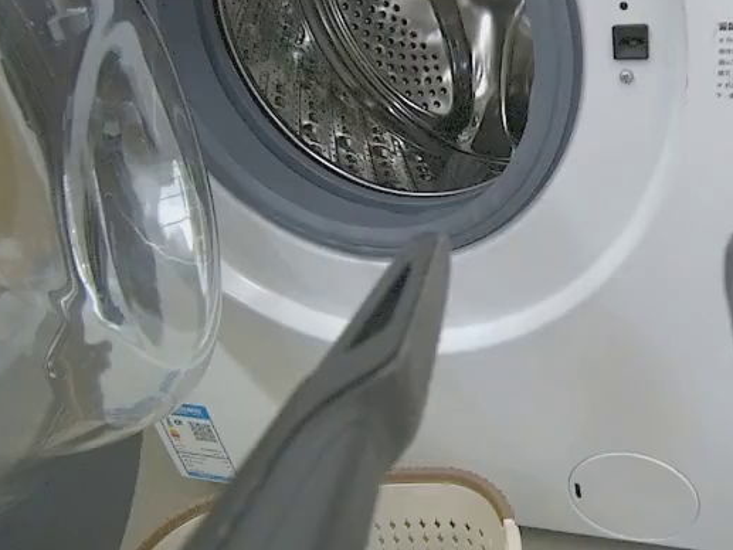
Give the depth of the point at (569, 197) relative to the camera. Report lengths in centimetres.
The camera is 47.1 cm from the point at (569, 197).
Going by depth from the camera, is the point at (224, 522) the nearer one relative to the point at (428, 211)?
Yes.
Is the point at (692, 41) nearer to the camera than the point at (623, 159), or the other way round?
It looks like the point at (692, 41) is nearer.
